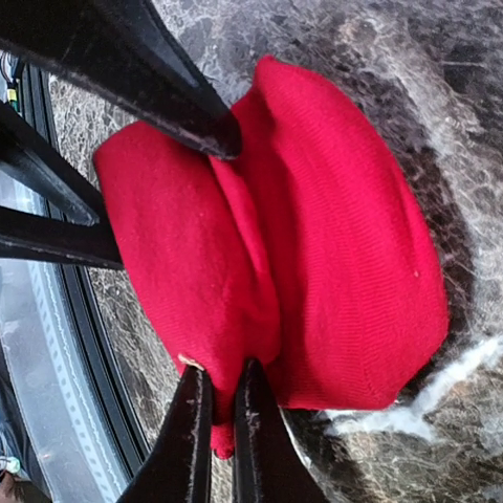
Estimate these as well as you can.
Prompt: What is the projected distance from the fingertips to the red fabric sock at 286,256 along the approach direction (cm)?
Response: 1.6 centimeters or so.

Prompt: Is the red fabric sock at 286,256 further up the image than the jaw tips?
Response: Yes.

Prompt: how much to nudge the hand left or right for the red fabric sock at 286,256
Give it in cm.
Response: That's 1.4 centimeters right.

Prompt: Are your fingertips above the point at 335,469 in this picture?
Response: Yes.

